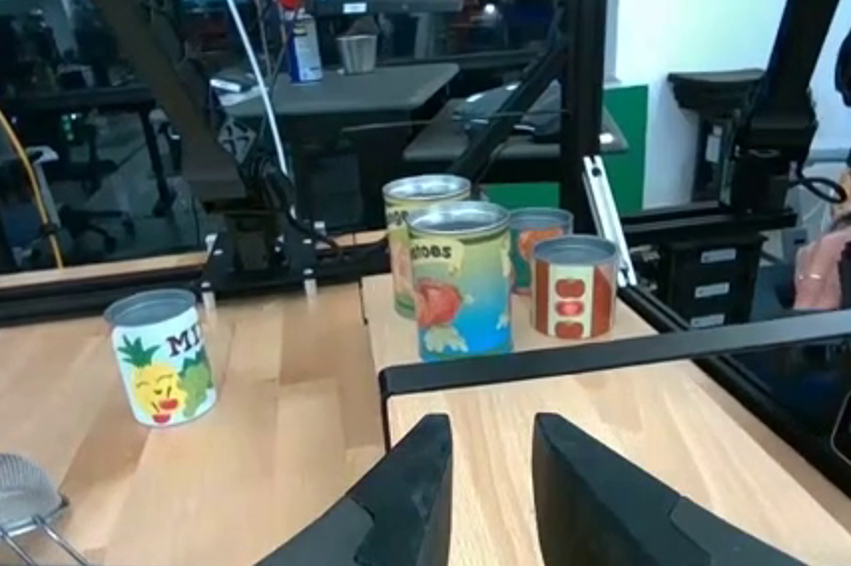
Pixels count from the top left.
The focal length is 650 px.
**Looking at a transparency of this image from its reverse side, is the pineapple can located at (158, 335) to the left or right?**
Right.

**If something were placed exactly halfway between the pineapple can located at (158, 335) and the green can located at (459, 230), would it appear to the left of the pineapple can located at (158, 335)?**
No.

